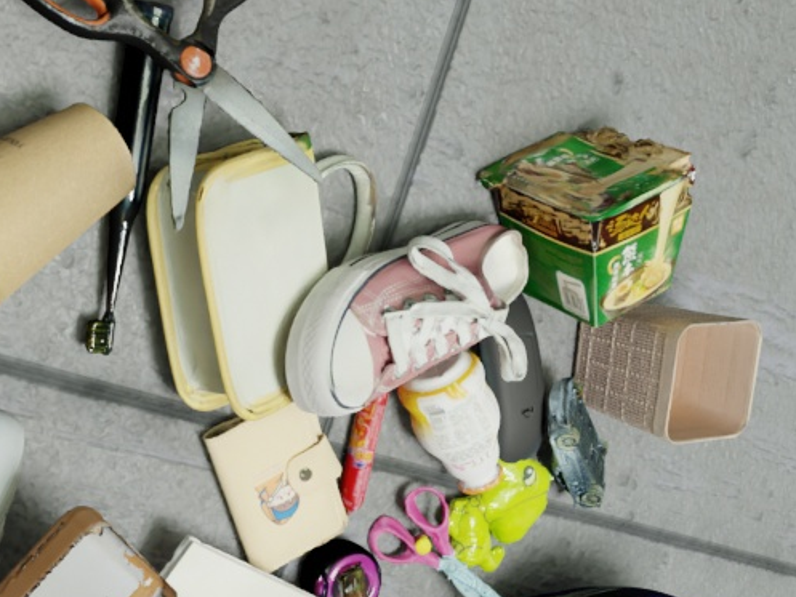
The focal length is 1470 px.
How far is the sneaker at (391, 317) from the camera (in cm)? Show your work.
Opposite edges: (286, 340), (522, 293)
Real size parallel to the image plane ≈ 15.9 cm
Apparent size = √((522 − 286)² + (340 − 293)²) = 241 px
Distance from the camera = focal length × real size ÷ apparent size = 1470 × 15.9 ÷ 241 = 97.0 cm
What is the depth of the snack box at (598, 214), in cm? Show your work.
Opposite edges: (475, 179), (694, 179)
Real size parallel to the image plane ≈ 15.7 cm
Apparent size = 694 − 475 = 219 px
Distance from the camera = focal length × real size ÷ apparent size = 1470 × 15.7 ÷ 219 = 105.4 cm
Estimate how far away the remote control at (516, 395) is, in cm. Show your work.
Opposite edges: (511, 303), (542, 456)
Real size parallel to the image plane ≈ 11.6 cm
Apparent size = √((542 − 511)² + (456 − 303)²) = 156 px
Distance from the camera = focal length × real size ÷ apparent size = 1470 × 11.6 ÷ 156 = 109.3 cm
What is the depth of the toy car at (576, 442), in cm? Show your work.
Opposite edges: (567, 376), (585, 508)
Real size parallel to the image plane ≈ 10.2 cm
Apparent size = √((585 − 567)² + (508 − 376)²) = 133 px
Distance from the camera = focal length × real size ÷ apparent size = 1470 × 10.2 ÷ 133 = 112.7 cm
